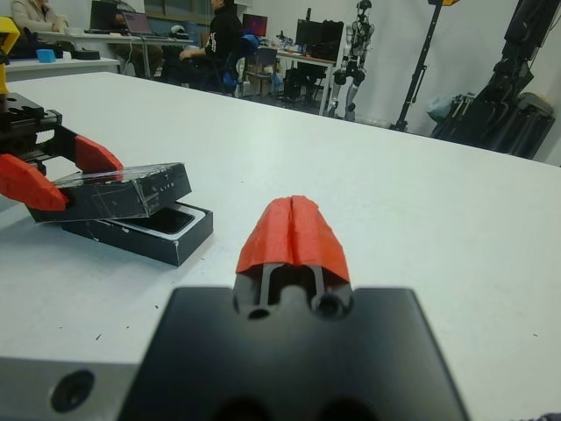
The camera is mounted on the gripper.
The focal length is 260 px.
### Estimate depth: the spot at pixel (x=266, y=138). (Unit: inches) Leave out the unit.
17.7

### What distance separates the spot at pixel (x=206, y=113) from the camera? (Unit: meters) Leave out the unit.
0.525

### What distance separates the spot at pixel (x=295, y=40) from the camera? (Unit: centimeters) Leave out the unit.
300.1

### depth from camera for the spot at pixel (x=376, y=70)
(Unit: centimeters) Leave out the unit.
283.9

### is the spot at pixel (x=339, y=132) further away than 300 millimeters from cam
yes

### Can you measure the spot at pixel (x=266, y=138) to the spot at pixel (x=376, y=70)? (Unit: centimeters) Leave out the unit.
301.4

